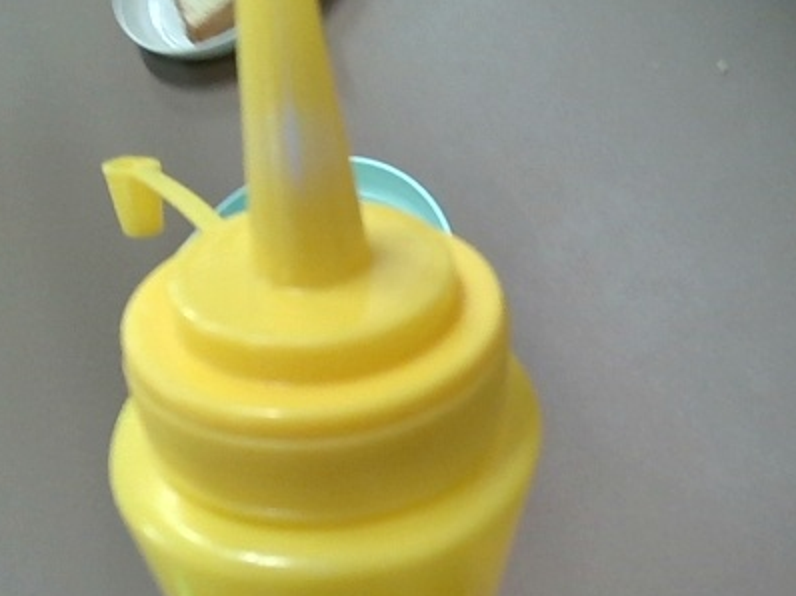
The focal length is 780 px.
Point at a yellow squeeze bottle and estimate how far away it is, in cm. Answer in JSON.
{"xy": [325, 451], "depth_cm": 6.3}
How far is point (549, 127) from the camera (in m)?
0.43
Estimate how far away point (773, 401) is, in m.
0.34
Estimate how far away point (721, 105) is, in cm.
39.9
